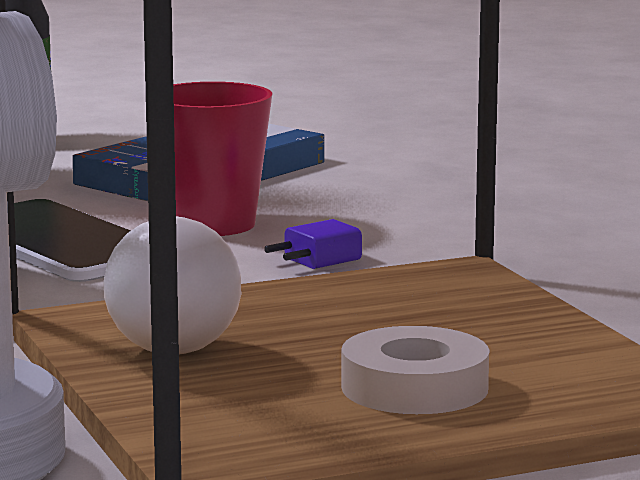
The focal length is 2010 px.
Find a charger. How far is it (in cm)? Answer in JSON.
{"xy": [320, 244], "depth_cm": 115.4}
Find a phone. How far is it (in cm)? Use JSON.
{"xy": [64, 239], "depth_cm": 118.9}
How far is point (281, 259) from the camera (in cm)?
117.8
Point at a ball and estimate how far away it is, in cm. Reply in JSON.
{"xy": [196, 281], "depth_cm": 94.3}
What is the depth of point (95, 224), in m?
1.221
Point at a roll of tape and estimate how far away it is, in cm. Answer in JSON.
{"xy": [415, 369], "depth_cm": 90.0}
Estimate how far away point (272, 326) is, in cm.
101.9
